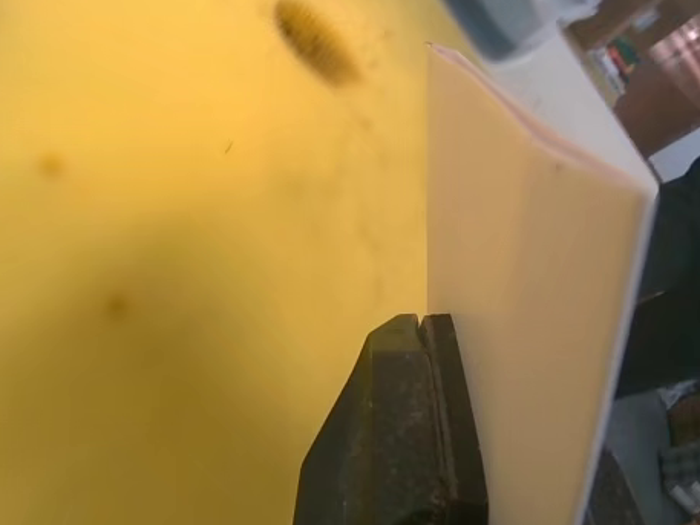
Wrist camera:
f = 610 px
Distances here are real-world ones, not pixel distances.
1. what is distance between the spot at (397, 410) and the spot at (296, 152)
Use a full sentence.
The estimated distance from the spot at (296, 152) to the spot at (397, 410) is 15.1 centimetres.
2. Determine whether the spot at (258, 22) or the spot at (449, 444) is closer to the camera. Use a full sentence.
Of the spot at (258, 22) and the spot at (449, 444), nearest the camera position is the spot at (449, 444).
3. Tell me how much more distant the spot at (558, 3) is than the spot at (244, 28). Use a full sentence.
From the viewpoint, the spot at (558, 3) is farther than the spot at (244, 28) by approximately 19.2 centimetres.
